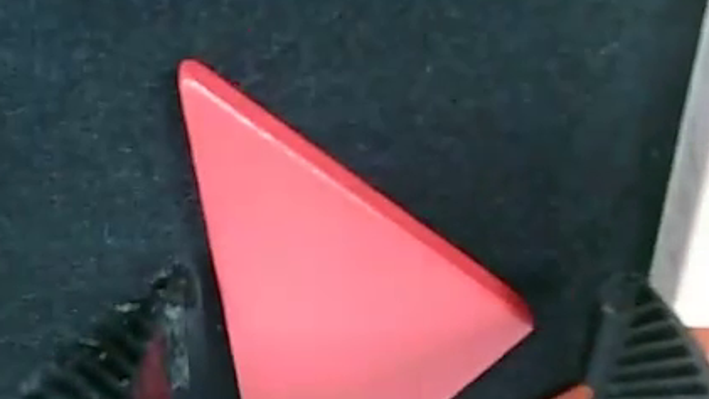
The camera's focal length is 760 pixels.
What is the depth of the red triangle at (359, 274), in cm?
12.3
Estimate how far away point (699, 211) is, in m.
0.114
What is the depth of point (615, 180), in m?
0.120
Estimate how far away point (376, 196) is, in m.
0.120
